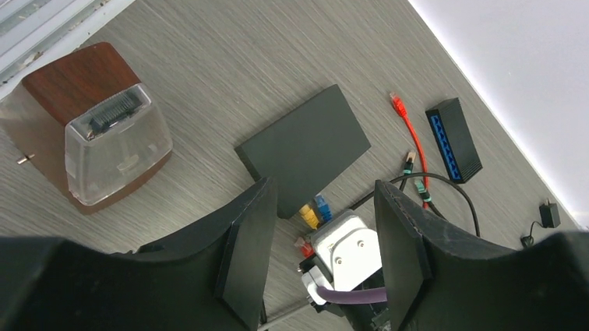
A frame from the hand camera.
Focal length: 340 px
Operator: How much distance separates the camera from the yellow plug?
A. 7.5 inches B. 16.1 inches
Robot: B
Operator: Okay, and how long is the black TP-Link switch located at x=446, y=117?
A. 15.9 inches B. 5.6 inches C. 9.4 inches
Robot: B
